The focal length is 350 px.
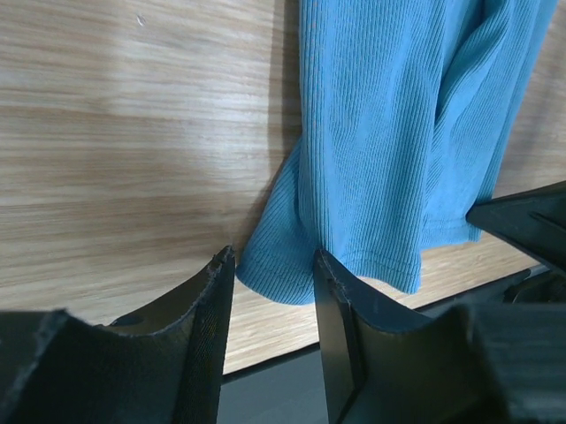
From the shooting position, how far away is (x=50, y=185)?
107mm

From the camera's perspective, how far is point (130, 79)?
0.352ft

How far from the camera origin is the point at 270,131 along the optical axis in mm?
140

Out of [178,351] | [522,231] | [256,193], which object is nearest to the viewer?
[178,351]

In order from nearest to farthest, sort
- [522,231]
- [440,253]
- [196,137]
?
[196,137]
[522,231]
[440,253]

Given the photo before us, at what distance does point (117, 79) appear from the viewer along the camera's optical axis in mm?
105

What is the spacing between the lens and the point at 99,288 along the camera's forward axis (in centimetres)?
12.6

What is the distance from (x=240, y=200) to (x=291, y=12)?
7.4 centimetres

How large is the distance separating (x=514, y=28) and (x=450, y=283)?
17.8cm

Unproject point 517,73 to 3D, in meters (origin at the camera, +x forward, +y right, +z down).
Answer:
(0.197, 0.134, -0.080)

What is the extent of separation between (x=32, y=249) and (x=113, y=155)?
0.131 ft

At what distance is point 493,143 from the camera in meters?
0.210

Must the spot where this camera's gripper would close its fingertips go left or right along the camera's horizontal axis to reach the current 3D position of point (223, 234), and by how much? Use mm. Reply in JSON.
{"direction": "left", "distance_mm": 22}

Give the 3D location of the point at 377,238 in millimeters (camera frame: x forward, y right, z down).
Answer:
(179, 48, 12)

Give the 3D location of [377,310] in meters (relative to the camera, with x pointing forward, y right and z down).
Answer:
(0.082, 0.022, 0.023)

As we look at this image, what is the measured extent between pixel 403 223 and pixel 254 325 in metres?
0.091

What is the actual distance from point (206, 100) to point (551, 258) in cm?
22.8

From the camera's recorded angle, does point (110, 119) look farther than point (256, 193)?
No

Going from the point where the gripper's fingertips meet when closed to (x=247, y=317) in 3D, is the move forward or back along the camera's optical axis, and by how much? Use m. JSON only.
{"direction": "forward", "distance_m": 0.022}

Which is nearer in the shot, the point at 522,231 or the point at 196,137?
the point at 196,137

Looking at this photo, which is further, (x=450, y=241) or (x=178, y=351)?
(x=450, y=241)

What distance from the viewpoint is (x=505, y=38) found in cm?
17.6

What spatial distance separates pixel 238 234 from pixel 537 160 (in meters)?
0.258

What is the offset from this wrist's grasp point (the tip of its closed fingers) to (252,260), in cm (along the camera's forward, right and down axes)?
(0.1, -1.0, 0.2)

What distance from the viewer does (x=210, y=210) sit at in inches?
5.46

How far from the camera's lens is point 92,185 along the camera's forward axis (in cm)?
11.3

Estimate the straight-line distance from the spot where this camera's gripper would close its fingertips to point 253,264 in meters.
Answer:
0.011
